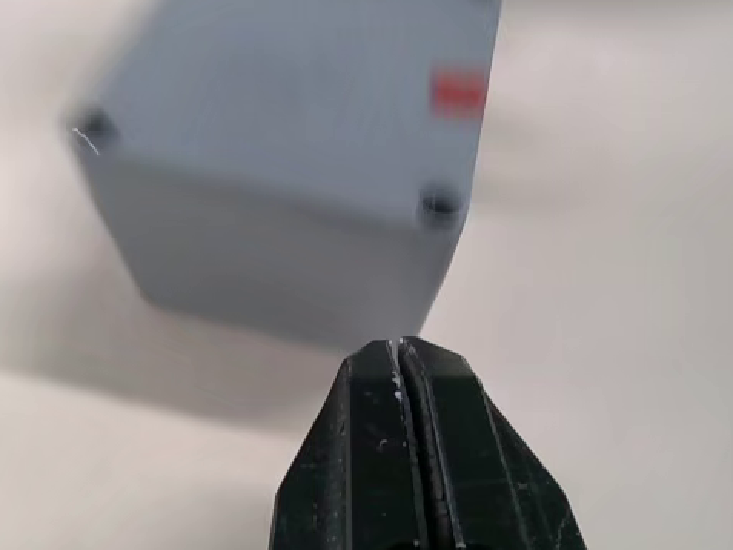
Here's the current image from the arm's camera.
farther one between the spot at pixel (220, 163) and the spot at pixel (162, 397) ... the spot at pixel (162, 397)
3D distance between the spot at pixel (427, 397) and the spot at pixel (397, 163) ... 54 mm
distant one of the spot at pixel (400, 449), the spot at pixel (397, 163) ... the spot at pixel (397, 163)
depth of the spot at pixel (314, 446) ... 68 mm
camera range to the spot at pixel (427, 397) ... 72 mm
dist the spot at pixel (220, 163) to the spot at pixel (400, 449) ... 65 mm
